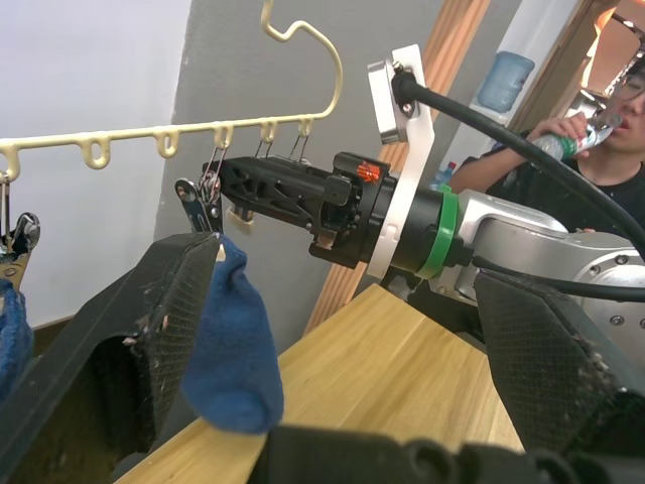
depth from camera for the spot at pixel 555,356
Use a full sentence.
From the lens, the spot at pixel 555,356 is about 7.2 cm away.
distance the spot at pixel 465,270 and the spot at pixel 442,278
Use a full sentence.
Measured point to point, the spot at pixel 465,270 and the spot at pixel 442,278 are 1.2 cm apart.
I'm wondering how far the spot at pixel 555,356 is from the spot at pixel 133,274. Use a full sentence.
Going straight from the spot at pixel 133,274 to the spot at pixel 555,356 covers 8.0 cm.
